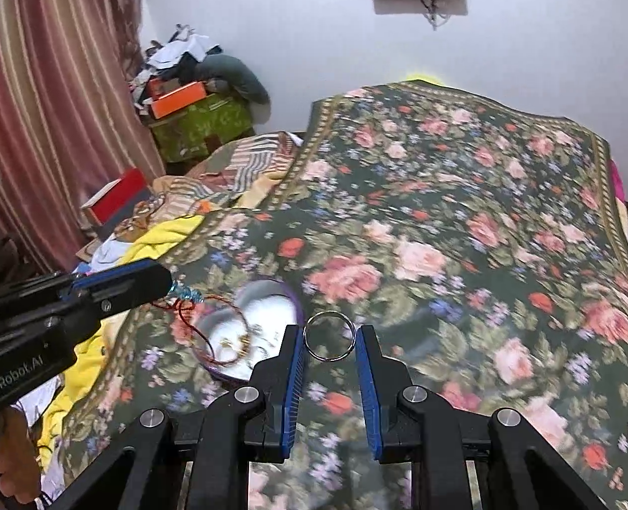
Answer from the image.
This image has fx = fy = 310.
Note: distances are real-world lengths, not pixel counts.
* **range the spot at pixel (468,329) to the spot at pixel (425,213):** 0.200 metres
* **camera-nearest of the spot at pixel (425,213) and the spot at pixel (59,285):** the spot at pixel (59,285)
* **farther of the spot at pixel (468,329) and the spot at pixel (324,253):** the spot at pixel (324,253)
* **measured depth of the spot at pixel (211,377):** 0.254 metres
